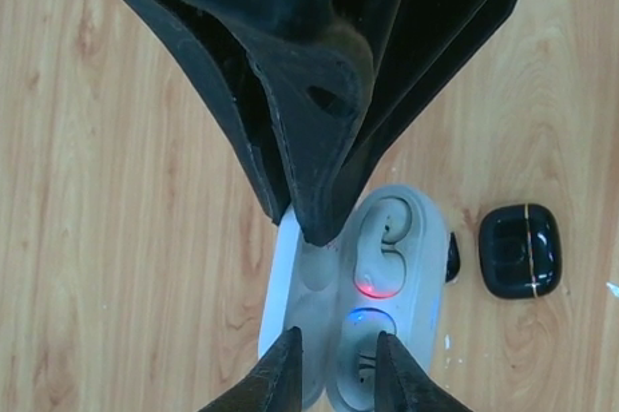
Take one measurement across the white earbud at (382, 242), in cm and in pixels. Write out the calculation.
Actual size ~ 2.7 cm
Edge pixels: (376, 297), (388, 198)
Size in pixels = sqrt((388 - 376)**2 + (297 - 198)**2) = 100 px
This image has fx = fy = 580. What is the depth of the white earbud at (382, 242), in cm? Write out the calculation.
Distance from the camera = focal length * actual size / size in pixels = 580 * 2.7 / 100 = 15.7 cm
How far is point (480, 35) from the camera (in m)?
0.130
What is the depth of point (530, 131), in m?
0.341
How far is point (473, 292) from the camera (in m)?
0.351
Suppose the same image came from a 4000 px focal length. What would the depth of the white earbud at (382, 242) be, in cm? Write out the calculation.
Distance from the camera = focal length * actual size / size in pixels = 4000 * 2.7 / 100 = 108.0 cm
